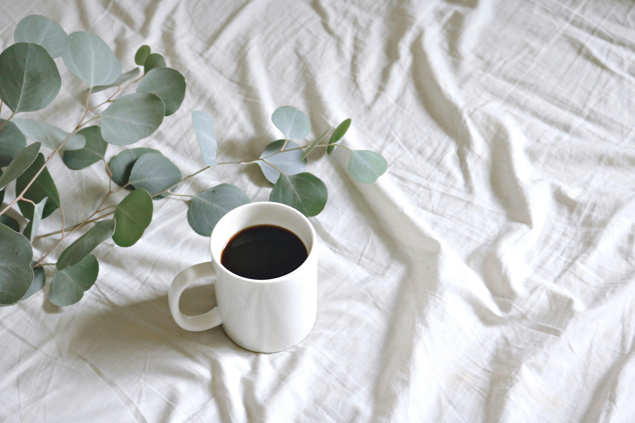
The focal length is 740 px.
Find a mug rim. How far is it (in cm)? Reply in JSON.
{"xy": [268, 205], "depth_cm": 58.1}
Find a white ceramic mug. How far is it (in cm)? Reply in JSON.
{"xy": [255, 298], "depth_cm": 54.1}
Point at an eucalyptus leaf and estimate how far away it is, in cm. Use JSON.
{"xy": [49, 134], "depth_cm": 61.1}
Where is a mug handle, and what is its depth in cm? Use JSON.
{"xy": [178, 290], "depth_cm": 55.9}
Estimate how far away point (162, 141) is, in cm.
76.3
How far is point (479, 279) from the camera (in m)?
0.643
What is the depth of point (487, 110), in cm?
76.1
